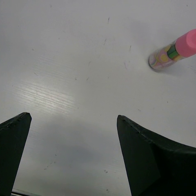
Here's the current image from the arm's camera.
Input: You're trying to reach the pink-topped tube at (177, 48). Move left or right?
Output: Right.
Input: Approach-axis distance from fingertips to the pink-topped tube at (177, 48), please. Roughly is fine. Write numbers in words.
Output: Eighteen centimetres.
